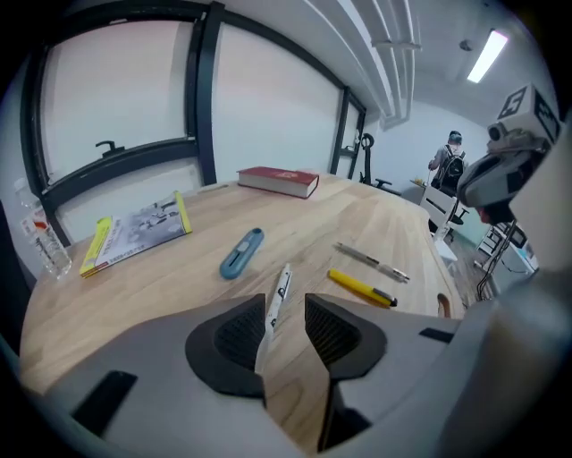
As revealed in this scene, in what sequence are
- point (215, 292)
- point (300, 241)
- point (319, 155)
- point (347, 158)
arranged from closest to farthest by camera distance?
point (215, 292)
point (300, 241)
point (319, 155)
point (347, 158)

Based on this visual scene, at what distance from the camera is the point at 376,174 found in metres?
2.670

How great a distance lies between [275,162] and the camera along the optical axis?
1.075 m

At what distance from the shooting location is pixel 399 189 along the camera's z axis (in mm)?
2467

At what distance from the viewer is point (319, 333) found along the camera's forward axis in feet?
0.282

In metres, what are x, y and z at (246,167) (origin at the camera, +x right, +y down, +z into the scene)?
(-0.285, -0.429, 0.892)

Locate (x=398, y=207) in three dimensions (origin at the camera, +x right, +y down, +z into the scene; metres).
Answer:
(0.467, -0.086, 0.464)

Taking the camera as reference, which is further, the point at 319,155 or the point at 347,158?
the point at 347,158

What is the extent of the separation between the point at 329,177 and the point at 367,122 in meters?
2.380

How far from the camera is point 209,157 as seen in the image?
2.068ft

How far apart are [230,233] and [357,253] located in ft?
0.774

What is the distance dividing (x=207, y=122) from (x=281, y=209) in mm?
655

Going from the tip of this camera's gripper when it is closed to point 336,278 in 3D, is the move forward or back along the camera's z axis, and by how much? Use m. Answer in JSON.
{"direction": "forward", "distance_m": 0.066}

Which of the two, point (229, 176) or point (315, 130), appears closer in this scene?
point (229, 176)

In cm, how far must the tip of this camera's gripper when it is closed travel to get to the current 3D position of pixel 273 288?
6.2

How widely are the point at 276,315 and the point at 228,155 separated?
2.964ft

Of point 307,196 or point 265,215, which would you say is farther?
point 307,196

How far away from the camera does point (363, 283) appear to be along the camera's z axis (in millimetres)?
173

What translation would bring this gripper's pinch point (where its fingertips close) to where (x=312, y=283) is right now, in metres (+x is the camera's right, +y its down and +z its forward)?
(0.027, 0.021, 0.062)

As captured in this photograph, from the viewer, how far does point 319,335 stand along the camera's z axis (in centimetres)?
8.5

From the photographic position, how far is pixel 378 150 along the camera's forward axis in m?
2.455

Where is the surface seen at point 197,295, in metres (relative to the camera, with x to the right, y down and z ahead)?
(-0.111, 0.085, 0.139)

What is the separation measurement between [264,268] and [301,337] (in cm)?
10.2

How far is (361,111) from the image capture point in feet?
5.739

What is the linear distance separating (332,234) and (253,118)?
0.954 meters

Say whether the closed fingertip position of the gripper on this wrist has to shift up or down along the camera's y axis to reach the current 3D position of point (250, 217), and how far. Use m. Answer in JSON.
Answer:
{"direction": "up", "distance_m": 0.076}

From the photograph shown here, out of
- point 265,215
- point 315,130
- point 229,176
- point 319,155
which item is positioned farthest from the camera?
point 319,155
